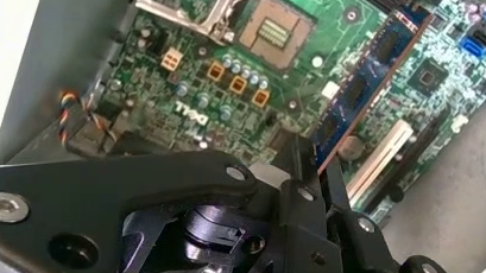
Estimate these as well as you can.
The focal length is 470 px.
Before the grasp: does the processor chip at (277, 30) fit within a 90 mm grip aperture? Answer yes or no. yes
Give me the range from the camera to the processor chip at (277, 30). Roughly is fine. 32 cm
